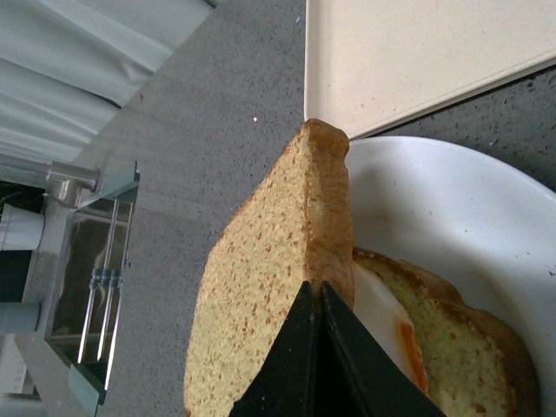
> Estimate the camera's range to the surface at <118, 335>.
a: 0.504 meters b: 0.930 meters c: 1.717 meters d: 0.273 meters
a
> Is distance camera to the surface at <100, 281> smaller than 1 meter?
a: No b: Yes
b
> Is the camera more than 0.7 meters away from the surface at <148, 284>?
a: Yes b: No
b
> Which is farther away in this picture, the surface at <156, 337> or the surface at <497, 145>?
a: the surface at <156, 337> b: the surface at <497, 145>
a
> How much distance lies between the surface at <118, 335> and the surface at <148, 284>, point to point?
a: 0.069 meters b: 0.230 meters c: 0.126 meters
c
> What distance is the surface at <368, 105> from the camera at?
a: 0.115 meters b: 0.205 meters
b
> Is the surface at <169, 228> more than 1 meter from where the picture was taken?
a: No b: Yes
a
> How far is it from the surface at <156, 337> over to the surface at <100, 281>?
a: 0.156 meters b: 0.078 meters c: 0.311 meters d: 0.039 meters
c
